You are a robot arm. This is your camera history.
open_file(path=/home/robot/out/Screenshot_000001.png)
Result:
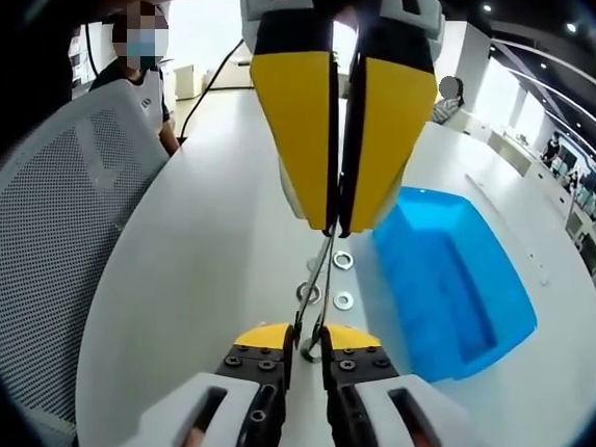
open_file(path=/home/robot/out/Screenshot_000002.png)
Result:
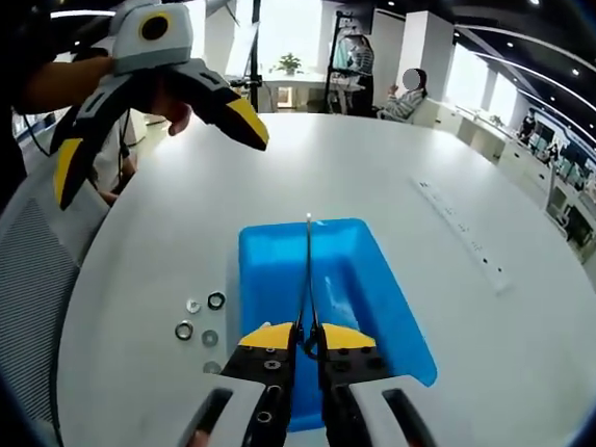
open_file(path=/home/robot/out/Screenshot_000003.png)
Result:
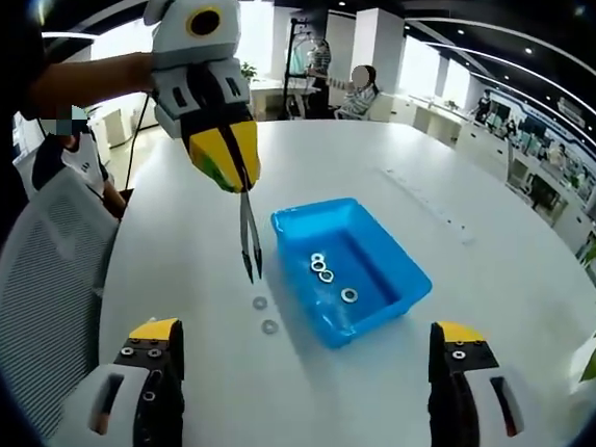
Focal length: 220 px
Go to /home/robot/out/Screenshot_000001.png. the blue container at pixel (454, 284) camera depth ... 17 cm
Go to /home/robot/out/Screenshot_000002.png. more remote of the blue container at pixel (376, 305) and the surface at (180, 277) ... the surface at (180, 277)
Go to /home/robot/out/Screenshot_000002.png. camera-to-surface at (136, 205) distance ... 30 cm
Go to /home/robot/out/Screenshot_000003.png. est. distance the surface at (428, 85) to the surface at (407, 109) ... 235 cm
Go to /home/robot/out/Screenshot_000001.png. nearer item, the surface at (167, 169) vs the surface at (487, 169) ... the surface at (167, 169)
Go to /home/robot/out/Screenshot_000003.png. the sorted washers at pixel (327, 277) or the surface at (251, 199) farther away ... the surface at (251, 199)
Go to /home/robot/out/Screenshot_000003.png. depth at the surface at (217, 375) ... 16 cm
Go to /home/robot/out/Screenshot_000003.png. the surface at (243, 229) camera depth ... 16 cm
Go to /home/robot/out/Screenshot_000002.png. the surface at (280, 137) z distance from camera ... 51 cm
